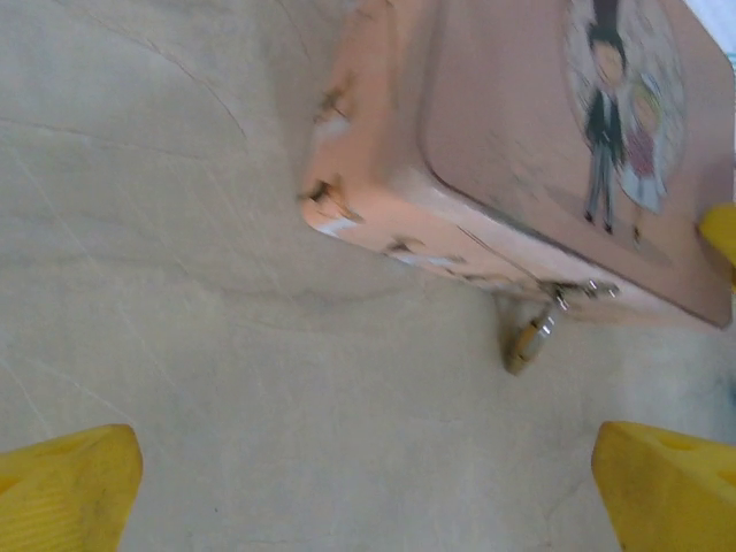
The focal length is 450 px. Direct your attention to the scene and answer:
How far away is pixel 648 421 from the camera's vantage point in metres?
0.367

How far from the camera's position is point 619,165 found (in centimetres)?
20.1

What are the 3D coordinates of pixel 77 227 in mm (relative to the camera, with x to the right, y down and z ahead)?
(-102, -18, 160)

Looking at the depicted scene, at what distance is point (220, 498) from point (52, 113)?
0.518ft

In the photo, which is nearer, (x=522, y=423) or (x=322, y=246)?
(x=322, y=246)

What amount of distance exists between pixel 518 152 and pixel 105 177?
0.498 feet

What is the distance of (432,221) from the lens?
0.540ft

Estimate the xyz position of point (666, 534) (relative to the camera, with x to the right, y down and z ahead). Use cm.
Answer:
(5.0, 4.2, 7.3)

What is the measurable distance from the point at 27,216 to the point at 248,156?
0.085m

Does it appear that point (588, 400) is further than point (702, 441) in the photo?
Yes

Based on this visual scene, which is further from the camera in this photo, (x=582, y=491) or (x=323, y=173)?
(x=582, y=491)

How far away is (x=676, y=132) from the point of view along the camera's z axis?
0.770 ft

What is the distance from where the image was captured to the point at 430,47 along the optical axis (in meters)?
0.144

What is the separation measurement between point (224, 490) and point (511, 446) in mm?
175

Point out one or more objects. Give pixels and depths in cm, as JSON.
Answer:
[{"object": "padlock", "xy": [523, 343], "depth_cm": 26.0}, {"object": "pink tin", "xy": [518, 173], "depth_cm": 16.2}, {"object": "clasp", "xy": [575, 290], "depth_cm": 22.7}]

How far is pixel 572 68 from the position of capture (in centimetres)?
18.5

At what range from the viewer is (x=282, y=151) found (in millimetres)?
206

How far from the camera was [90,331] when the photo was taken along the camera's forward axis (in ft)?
0.525
